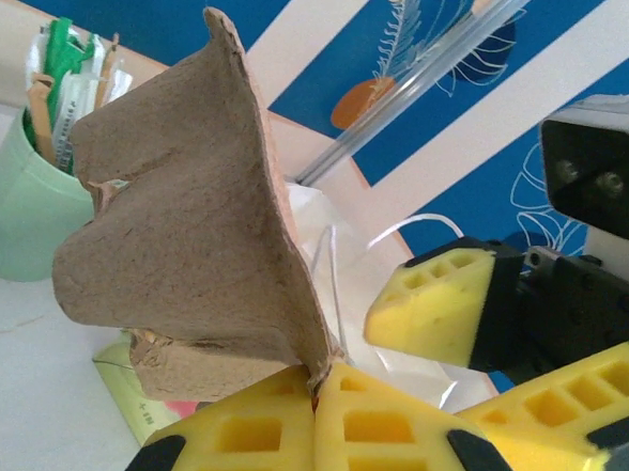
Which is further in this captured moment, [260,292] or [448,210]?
[448,210]

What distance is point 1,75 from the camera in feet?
1.687

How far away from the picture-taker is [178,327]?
9.7 centimetres

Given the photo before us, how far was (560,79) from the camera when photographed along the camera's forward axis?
0.787 m

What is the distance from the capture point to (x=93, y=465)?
1.198 ft

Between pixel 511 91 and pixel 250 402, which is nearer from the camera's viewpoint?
pixel 250 402

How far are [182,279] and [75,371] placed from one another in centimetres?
38.8

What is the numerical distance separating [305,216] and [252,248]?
28.0cm

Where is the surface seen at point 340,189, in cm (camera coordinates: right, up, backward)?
(6.4, 11.4, -104.1)

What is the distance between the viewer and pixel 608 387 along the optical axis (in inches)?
4.68

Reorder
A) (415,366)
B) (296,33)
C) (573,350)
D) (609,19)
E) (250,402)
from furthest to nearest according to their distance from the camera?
(609,19)
(296,33)
(415,366)
(573,350)
(250,402)

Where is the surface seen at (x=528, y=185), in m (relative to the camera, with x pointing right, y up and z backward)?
(0.413, 0.097, -0.811)

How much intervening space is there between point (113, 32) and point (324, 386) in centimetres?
60.2

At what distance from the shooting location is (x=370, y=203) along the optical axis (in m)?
0.993

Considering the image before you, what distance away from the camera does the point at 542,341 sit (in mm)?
186

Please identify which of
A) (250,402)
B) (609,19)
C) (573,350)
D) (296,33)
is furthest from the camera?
(609,19)

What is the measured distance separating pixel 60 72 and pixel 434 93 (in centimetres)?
77.5

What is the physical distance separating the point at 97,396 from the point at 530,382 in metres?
0.404

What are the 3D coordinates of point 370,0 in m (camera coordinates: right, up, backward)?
(0.093, 0.389, -0.689)

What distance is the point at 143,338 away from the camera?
0.103 meters

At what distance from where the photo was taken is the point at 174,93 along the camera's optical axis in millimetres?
104

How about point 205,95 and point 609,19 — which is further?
point 609,19

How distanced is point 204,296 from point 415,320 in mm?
115
